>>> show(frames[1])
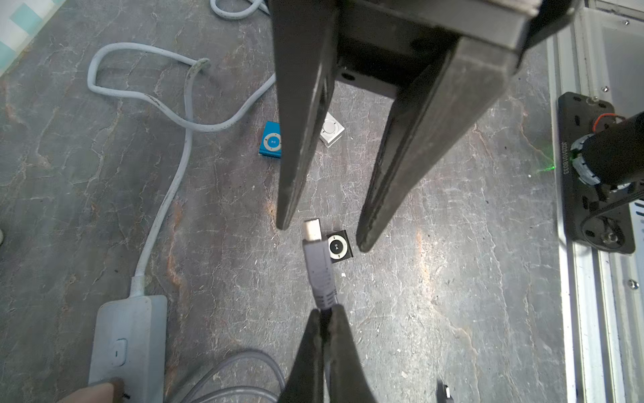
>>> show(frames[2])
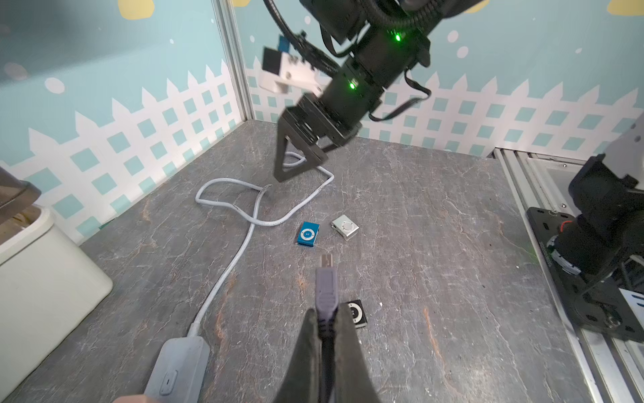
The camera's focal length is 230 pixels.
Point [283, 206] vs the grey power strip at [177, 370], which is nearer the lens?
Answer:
the grey power strip at [177, 370]
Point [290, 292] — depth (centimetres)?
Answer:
approx. 31.1 centimeters
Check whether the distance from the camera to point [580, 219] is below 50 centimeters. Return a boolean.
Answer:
true
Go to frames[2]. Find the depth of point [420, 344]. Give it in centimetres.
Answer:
approx. 26.5 centimeters
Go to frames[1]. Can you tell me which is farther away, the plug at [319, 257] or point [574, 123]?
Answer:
point [574, 123]
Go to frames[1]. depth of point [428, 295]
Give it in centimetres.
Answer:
approx. 23.6 centimeters
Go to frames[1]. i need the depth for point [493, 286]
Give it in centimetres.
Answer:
approx. 24.3 centimeters
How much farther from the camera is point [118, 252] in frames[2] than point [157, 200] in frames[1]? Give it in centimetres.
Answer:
11.2 centimeters
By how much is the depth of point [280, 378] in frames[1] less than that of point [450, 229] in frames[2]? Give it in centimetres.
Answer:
18.2 centimeters
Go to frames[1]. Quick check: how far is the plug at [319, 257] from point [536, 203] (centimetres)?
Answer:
approx. 31.8 centimeters
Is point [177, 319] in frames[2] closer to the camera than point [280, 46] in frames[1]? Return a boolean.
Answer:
false
